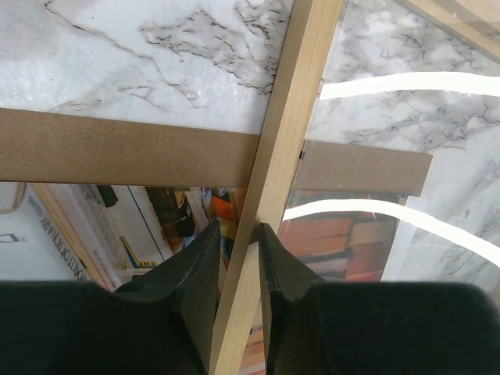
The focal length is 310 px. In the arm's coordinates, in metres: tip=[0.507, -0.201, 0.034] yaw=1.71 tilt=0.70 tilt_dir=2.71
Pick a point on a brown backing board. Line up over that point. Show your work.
Brown backing board: pixel (45, 148)
Going straight down, the gripper lands at: (229, 220)
Error right in the image ≈ -0.075 m
Error up in the image ≈ 0.044 m
Image right, in the arm's axes = (cos(yaw), sin(yaw)) = (cos(1.71), sin(1.71)) = (-0.139, 0.990)
Image up, in the arm's axes = (-sin(yaw), cos(yaw)) = (-0.990, -0.139)
Move = error right × image right + error up × image up = -0.075 × (-0.139, 0.990) + 0.044 × (-0.990, -0.139) = (-0.033, -0.080) m
Target = tip + move = (0.507, -0.201) + (-0.033, -0.080) = (0.474, -0.281) m
Length of the move = √((-0.033)² + (-0.080)²) = 0.087 m
Lined up to begin with (within 0.02 m)? 0.087 ≥ 0.02, so no
